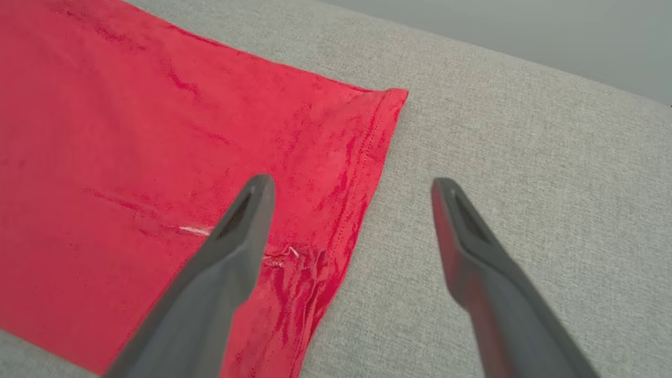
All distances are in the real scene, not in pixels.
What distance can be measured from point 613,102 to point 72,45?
45.7 cm

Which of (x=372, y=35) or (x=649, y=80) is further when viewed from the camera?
(x=649, y=80)

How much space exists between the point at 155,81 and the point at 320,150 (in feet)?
0.452

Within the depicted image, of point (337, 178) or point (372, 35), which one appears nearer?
point (337, 178)

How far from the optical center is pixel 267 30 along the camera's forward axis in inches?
13.34

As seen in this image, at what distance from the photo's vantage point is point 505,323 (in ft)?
0.232

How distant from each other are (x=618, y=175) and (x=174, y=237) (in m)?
0.318

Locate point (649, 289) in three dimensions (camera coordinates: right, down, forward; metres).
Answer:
(0.201, 0.065, 0.254)

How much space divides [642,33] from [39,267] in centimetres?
66.3

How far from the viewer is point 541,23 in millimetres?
510

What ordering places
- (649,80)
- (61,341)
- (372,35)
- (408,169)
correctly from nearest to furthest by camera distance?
1. (61,341)
2. (408,169)
3. (372,35)
4. (649,80)

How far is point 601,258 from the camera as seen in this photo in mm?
260

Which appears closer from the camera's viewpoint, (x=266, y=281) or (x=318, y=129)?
(x=266, y=281)

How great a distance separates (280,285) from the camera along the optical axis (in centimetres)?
23.1

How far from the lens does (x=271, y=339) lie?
8.67 inches

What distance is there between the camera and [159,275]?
0.230 m

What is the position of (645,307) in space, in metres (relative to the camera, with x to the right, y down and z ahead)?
(0.193, 0.074, 0.248)

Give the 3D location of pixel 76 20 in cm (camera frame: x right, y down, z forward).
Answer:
(-20.4, -13.2, 29.3)

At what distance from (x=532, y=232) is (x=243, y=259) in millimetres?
234

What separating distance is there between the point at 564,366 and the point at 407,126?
0.807 ft

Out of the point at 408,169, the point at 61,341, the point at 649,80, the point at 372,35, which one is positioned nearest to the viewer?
the point at 61,341

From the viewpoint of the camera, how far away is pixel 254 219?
0.090m

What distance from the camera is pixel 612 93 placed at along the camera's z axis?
0.359 meters
